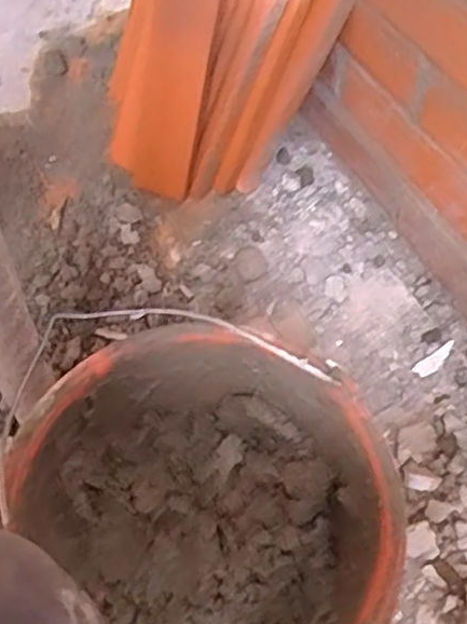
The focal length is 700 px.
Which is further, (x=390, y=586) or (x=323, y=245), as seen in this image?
(x=323, y=245)

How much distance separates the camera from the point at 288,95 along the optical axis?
69.1 centimetres

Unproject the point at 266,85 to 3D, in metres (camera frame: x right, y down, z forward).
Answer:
(0.033, -0.224, 0.682)

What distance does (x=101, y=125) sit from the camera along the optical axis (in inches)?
33.17

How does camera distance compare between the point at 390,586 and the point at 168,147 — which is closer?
the point at 390,586

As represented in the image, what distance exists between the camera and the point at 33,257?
721 millimetres

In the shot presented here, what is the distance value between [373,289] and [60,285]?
0.313 m

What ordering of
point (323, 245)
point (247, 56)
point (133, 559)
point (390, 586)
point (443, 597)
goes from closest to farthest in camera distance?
point (390, 586), point (133, 559), point (443, 597), point (247, 56), point (323, 245)

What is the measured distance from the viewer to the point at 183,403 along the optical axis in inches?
20.52

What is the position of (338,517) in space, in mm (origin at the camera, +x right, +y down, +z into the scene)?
(70, 137, 471)

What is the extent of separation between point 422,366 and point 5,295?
14.85 inches

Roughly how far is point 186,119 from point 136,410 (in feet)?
1.155

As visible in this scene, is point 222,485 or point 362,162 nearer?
point 222,485

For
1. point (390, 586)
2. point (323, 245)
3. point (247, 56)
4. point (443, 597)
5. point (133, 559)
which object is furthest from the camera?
point (323, 245)

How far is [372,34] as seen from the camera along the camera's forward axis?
2.110ft

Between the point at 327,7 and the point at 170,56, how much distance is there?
0.159m

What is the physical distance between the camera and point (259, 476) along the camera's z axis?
0.487m

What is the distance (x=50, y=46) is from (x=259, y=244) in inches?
17.22

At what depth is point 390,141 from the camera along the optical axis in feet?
2.258

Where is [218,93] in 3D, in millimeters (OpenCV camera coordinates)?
(-15, -221, 698)

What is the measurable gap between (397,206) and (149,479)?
1.318 ft

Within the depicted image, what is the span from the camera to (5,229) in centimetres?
75.3

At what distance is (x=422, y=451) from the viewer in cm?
59.5
